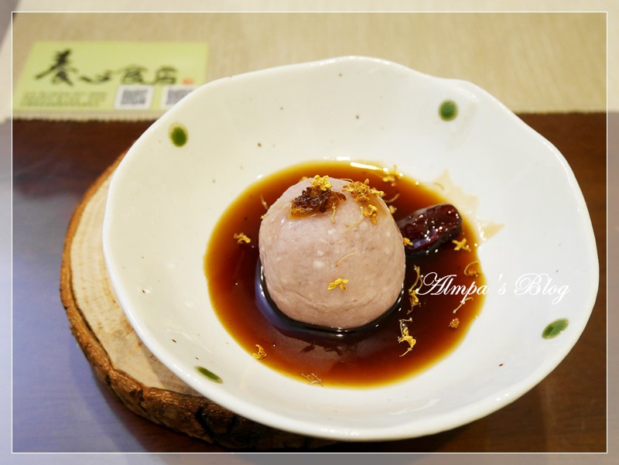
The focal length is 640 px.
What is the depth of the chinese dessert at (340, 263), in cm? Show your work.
Edges: (331, 177), (331, 329)
True size ≈ 4.5 cm
Apparent size = 329 - 177 = 152 px
Depth = focal length × true size / apparent size = 640 × 4.5 / 152 = 18.9 cm
